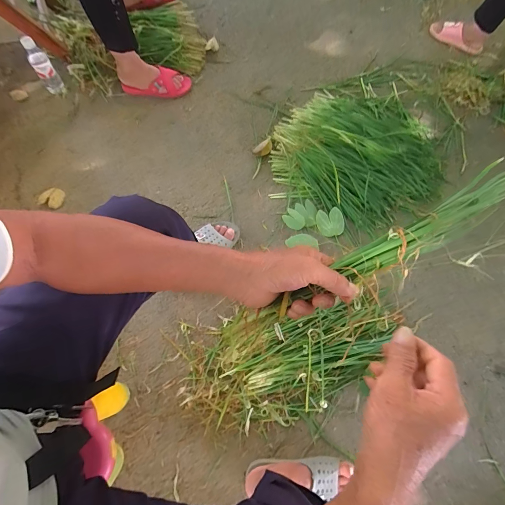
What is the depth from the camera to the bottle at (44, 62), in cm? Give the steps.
Edges: (22, 36), (60, 94)
Real span parallel to the image plane ≈ 22.6 cm
Span in pixels = √((60 − 22)² + (94 − 36)²) = 69 px
Focal length ≈ 300 px
Distance = focal length × real span ÷ span in pixels = 300 × 22.6 ÷ 69 = 98.3 cm
